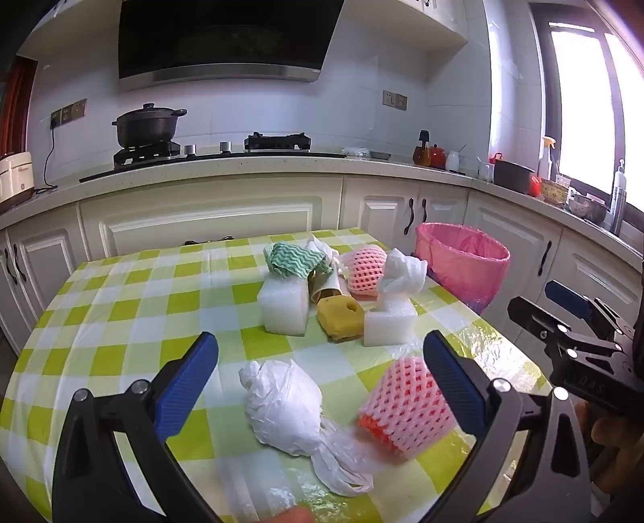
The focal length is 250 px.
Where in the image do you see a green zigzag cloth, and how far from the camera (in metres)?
(294, 260), 0.305 metres

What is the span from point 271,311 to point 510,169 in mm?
946

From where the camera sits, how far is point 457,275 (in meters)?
0.435

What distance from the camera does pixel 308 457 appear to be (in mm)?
170

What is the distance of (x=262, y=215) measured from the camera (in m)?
0.621

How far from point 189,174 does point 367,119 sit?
3.428ft

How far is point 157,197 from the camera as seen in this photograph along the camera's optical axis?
1.591 feet

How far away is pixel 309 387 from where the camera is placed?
0.187m

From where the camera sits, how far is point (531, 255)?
642 millimetres

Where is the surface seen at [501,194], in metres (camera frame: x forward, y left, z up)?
(0.711, -0.664, 0.258)

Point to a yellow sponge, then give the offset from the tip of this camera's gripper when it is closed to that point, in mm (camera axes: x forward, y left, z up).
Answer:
(340,318), offset (175, -25, -32)

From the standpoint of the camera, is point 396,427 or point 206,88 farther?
point 206,88

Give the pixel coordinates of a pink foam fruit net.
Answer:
[407,406]

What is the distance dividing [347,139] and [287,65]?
0.507 metres

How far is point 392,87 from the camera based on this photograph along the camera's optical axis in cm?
110.9

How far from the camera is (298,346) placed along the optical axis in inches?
11.65

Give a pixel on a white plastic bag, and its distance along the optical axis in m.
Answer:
(284, 406), 0.161 m

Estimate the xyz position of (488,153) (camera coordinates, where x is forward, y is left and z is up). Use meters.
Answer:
(0.914, -0.816, 0.540)

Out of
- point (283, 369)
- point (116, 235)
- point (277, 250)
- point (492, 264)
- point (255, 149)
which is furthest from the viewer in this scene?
point (255, 149)

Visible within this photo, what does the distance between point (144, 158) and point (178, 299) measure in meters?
0.577

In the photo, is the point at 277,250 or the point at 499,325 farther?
the point at 499,325

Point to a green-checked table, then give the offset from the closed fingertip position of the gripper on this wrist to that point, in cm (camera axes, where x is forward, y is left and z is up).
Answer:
(121, 306), offset (18.6, 33.7, -3.5)
